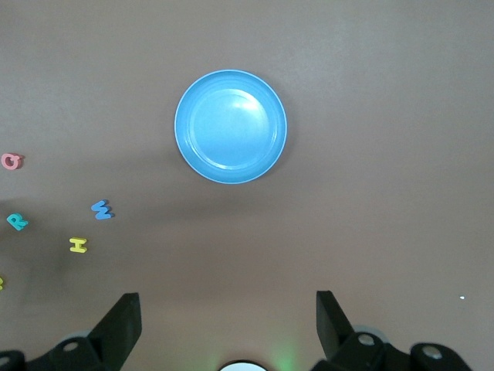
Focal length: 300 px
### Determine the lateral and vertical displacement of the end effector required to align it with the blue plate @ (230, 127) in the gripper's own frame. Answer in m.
Left by 0.018 metres; up by 0.123 metres.

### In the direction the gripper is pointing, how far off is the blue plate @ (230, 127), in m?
0.393 metres.

